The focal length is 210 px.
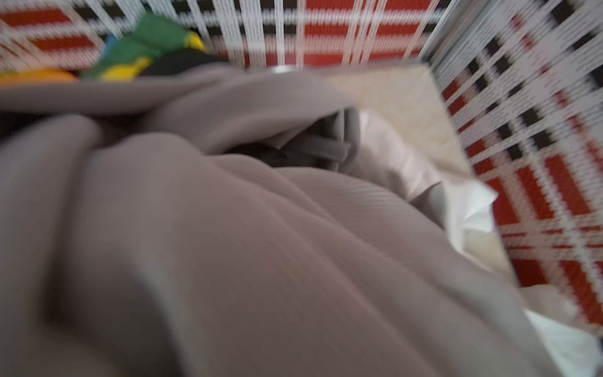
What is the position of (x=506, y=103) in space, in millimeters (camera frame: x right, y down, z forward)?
(286, -107, 300)

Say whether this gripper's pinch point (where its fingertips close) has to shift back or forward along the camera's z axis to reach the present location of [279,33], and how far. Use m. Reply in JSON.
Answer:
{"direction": "forward", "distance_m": 0.228}

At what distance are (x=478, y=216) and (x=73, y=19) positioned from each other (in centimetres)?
57.0

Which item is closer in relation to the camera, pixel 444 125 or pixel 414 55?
pixel 444 125

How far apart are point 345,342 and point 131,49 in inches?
15.60

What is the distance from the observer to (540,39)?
0.827ft

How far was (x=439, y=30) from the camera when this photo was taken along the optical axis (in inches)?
13.56

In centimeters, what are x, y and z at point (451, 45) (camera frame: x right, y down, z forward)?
(23.9, -21.1, 34.4)

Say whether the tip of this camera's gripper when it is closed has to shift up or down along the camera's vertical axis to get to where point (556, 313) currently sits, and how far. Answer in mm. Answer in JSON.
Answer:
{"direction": "down", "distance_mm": 92}

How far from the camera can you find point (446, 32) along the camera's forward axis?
33.9cm

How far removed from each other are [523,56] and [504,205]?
0.636 feet

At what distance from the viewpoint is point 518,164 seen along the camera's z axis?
0.30 meters

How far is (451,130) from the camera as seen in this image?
0.33 m

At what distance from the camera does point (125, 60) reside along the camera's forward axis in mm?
290

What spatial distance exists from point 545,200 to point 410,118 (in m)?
0.20

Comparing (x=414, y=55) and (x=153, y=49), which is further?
(x=414, y=55)

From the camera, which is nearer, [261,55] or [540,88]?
[540,88]

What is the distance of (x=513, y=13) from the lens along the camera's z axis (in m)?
0.28

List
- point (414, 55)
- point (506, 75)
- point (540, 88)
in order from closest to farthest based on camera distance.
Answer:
point (540, 88) → point (506, 75) → point (414, 55)

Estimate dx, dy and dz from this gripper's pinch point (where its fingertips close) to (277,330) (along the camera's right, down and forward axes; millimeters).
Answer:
(-6, -14, -38)

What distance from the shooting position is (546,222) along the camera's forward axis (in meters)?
0.28

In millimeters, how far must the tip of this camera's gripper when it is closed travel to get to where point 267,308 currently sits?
42

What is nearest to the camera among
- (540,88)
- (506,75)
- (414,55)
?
(540,88)

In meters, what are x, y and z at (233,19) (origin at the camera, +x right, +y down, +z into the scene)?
(-0.101, -0.217, 0.298)

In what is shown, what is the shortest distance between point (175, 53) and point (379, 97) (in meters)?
0.29

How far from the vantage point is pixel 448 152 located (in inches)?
12.47

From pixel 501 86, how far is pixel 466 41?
0.09 meters
